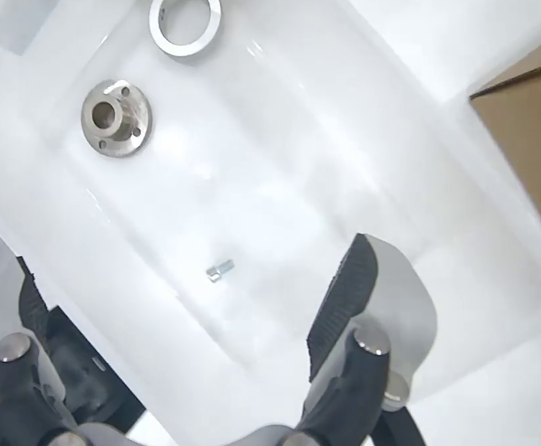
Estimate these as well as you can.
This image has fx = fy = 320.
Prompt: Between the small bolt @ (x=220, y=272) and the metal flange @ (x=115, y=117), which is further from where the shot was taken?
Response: Between the metal flange @ (x=115, y=117) and the small bolt @ (x=220, y=272), the object deeper in the scene is the small bolt.

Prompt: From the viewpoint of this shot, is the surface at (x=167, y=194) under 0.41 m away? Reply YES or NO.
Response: YES

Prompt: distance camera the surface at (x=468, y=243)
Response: Along the camera's viewing axis, the surface at (x=468, y=243) is 0.248 m out.

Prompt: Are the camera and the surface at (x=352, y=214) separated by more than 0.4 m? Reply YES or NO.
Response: NO

